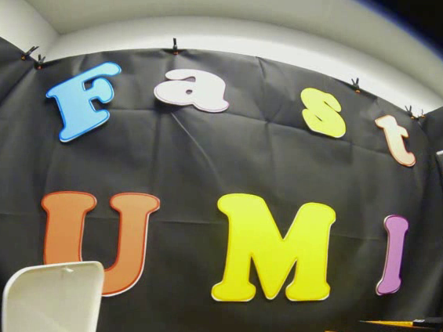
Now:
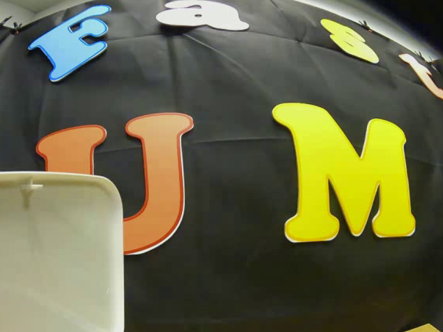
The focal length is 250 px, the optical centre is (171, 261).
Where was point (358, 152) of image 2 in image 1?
[283, 234]
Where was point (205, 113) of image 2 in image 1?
[170, 196]
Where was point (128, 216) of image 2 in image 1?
[102, 268]
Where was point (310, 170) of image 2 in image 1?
[237, 249]
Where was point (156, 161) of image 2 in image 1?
[128, 232]
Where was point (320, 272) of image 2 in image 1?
[237, 323]
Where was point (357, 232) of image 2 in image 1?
[270, 296]
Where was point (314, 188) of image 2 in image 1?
[238, 262]
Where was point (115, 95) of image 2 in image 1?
[108, 167]
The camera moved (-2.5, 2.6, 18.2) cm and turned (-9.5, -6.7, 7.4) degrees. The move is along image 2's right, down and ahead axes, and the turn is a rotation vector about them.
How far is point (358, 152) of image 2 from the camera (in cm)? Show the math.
Same point in image 1: (283, 234)
Lens distortion: too large to triangulate
Depth ≈ 32.8 cm
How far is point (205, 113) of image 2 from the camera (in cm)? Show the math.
Same point in image 1: (170, 196)
Lens distortion: too large to triangulate
Depth ≈ 36.5 cm
